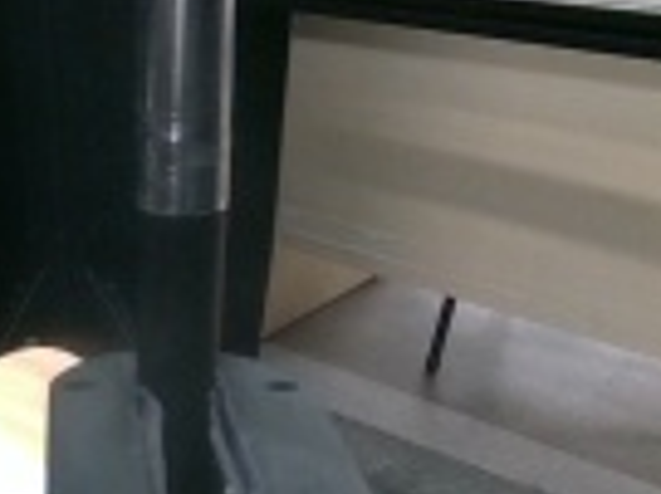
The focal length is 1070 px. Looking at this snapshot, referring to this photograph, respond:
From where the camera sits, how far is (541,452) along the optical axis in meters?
1.69

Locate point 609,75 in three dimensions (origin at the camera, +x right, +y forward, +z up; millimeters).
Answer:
(312, 1383, 194)

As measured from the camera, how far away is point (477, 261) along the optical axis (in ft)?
5.10

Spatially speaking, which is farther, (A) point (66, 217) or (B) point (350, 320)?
(B) point (350, 320)

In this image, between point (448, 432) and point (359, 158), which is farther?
point (448, 432)

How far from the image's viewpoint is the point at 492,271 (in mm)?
1546

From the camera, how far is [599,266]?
4.779 ft

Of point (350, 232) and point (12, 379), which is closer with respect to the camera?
point (12, 379)

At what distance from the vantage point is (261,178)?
1.30 metres

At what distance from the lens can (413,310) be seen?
2134mm

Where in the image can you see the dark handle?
(173, 295)

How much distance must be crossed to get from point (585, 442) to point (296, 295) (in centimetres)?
58.3

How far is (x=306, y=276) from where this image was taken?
6.721 feet

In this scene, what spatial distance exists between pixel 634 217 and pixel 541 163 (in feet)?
0.43

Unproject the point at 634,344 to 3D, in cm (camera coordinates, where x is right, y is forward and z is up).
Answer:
(37.2, 146.1, -13.0)

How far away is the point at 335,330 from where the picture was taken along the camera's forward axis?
2.04 metres

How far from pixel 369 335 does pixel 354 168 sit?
497 millimetres

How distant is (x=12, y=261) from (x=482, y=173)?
2.373 feet
